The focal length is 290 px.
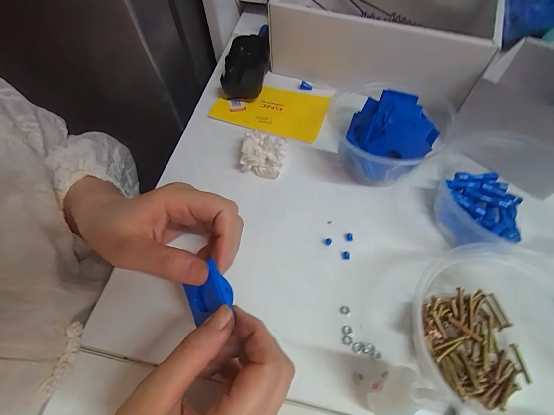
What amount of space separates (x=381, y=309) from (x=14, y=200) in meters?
0.311

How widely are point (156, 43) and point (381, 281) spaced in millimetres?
408

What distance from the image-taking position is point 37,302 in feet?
0.684

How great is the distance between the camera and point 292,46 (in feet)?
1.349

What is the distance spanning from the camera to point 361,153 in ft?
0.827

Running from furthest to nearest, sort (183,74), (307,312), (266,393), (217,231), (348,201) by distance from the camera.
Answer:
(183,74) → (348,201) → (307,312) → (217,231) → (266,393)

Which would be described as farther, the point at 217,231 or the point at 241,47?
the point at 241,47

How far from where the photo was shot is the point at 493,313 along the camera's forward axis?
0.227m

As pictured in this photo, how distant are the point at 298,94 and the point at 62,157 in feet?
0.901

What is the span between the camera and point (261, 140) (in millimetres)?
315

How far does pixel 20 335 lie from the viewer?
7.60 inches

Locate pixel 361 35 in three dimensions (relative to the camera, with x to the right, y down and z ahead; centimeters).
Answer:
(9.4, -19.2, 32.4)

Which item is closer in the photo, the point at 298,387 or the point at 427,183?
the point at 298,387

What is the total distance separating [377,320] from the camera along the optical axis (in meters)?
0.238

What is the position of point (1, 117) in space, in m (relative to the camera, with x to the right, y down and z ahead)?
(-0.220, -0.072, 0.232)

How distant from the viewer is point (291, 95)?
1.220ft

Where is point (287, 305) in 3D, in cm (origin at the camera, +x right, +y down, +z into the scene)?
(0.9, 8.4, 24.7)

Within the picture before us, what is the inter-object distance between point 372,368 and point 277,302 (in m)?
0.087

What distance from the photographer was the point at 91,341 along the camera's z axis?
23.3 cm

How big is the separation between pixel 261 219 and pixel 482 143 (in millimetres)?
214

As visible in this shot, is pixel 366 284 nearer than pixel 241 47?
Yes

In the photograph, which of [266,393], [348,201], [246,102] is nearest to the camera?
[266,393]

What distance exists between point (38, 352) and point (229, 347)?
132 mm
